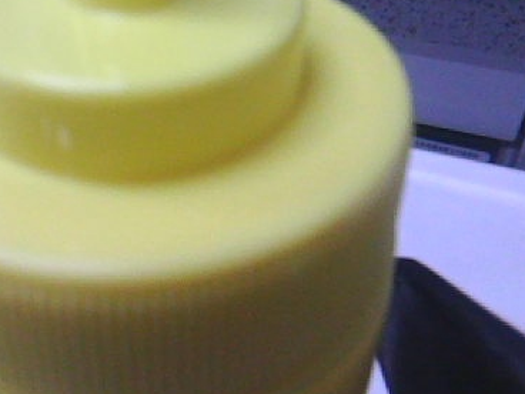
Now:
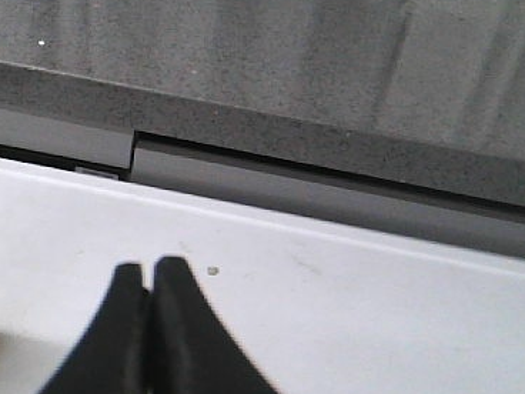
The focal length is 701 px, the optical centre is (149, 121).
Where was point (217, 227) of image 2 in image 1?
out of view
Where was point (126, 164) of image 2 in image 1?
[510, 134]
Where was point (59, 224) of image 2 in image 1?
hidden
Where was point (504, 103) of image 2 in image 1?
out of view
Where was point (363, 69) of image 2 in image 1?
out of view
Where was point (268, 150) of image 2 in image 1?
out of view
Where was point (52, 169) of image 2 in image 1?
hidden
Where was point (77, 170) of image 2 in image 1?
hidden
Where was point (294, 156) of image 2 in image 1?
out of view
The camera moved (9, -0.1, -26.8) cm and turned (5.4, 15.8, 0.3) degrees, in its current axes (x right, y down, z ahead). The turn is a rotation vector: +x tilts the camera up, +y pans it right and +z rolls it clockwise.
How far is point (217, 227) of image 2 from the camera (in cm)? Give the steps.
In image 1: out of view, so can't triangulate
Estimated depth ≈ 56.7 cm
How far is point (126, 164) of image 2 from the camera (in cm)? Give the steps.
In image 1: (510, 134)
Lens distortion: small
Corrected for the turn = (510, 134) rotated by (-5.4, -15.8, -0.3) degrees = (292, 195)
Shift in x = 292 - 126 = 166 px
Pixels from centre = 292 - 149 = 143 px
Depth = (focal length × move right - pixels from centre × move ahead) / shift = (701 × 9 - 143 × (-26.8)) / 166 = (6309 - (-3832.4)) / 166 = 10141.4 / 166 = 61.1 cm
